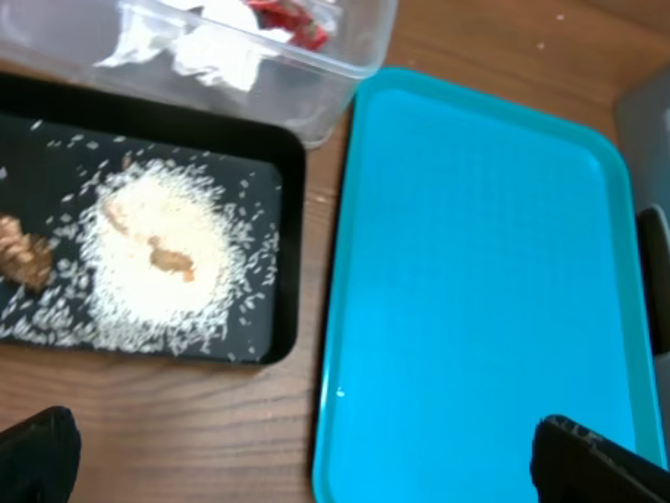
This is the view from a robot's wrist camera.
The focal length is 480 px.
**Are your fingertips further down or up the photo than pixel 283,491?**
up

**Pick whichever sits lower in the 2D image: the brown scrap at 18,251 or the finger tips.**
the finger tips

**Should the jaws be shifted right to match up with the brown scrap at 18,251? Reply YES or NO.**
NO

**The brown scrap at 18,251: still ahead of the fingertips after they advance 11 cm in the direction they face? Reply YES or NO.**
YES

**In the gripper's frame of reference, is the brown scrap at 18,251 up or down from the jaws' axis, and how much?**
down: 5.2 cm

